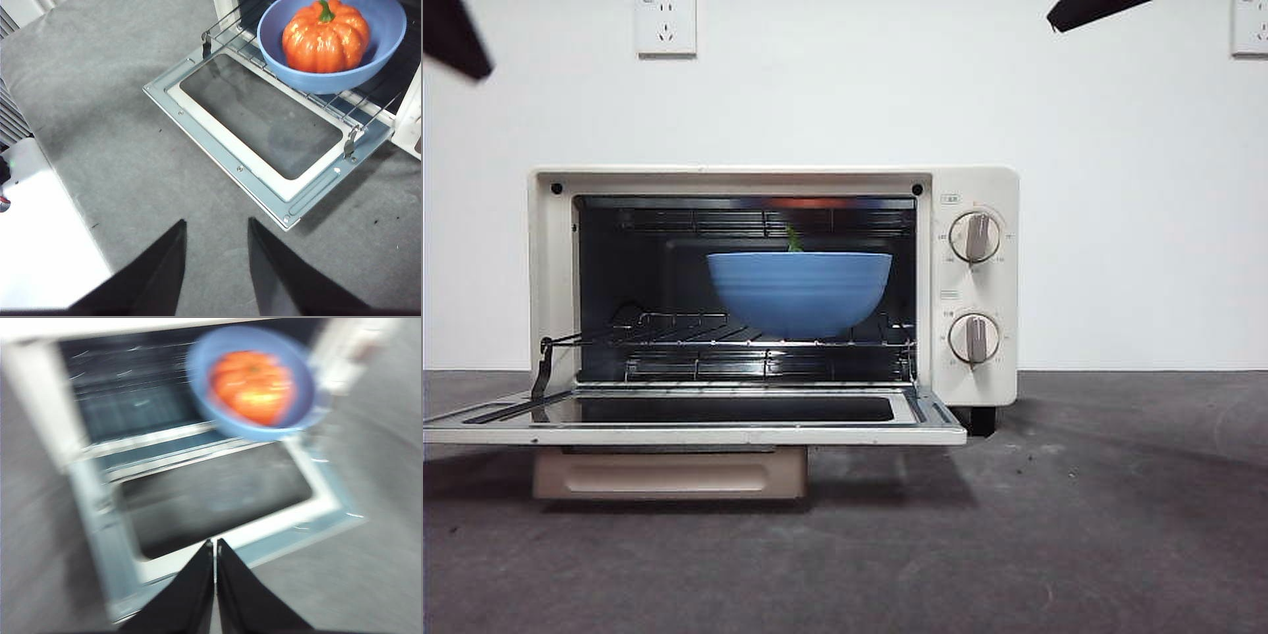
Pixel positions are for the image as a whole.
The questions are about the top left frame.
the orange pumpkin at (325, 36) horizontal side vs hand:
right
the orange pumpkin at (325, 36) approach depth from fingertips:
19.5 cm
